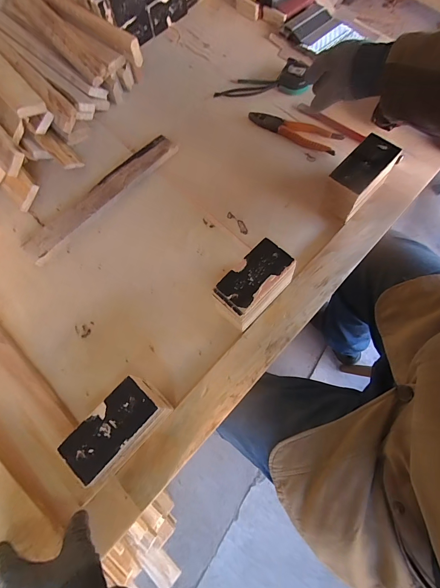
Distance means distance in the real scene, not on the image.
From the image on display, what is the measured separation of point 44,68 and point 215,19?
39.5 cm

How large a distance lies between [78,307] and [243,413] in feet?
1.093

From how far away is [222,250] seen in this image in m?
0.541

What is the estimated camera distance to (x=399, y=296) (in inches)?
21.10

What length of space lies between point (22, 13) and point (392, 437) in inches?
40.85

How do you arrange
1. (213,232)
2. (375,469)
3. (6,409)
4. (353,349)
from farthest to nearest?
(353,349) → (213,232) → (6,409) → (375,469)

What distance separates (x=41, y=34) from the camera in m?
0.638

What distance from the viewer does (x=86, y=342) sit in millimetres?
496

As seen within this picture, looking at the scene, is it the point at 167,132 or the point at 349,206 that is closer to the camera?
the point at 349,206

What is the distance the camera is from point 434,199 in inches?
48.57

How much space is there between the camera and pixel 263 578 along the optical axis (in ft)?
2.786

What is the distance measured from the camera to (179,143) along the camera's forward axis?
0.609 m

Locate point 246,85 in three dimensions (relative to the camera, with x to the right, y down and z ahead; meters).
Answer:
(0.058, -0.449, 0.651)

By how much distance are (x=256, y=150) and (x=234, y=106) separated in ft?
0.395

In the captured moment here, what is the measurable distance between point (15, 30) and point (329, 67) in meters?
0.660

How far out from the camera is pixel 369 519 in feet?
1.256

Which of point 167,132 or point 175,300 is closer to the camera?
point 175,300

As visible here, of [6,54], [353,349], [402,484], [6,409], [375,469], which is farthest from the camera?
[353,349]

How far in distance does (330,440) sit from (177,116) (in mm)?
665

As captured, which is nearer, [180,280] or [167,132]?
[180,280]

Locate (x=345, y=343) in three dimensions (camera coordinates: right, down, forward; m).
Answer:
(0.384, 0.150, 0.914)

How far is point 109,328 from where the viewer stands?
0.504 meters

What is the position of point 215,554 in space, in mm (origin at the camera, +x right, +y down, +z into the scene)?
(-12, 757, 873)
